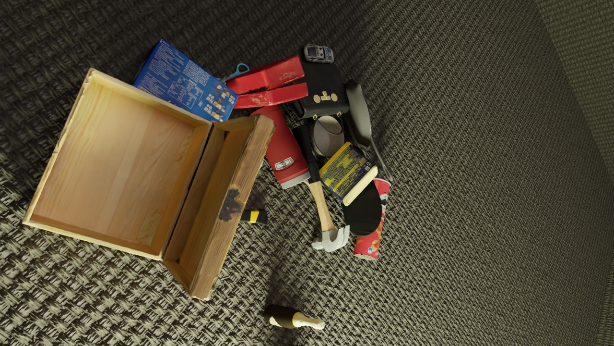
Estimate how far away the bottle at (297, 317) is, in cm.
98.9
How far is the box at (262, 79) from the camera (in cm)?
102.4
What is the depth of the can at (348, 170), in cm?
116.8
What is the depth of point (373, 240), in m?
1.242
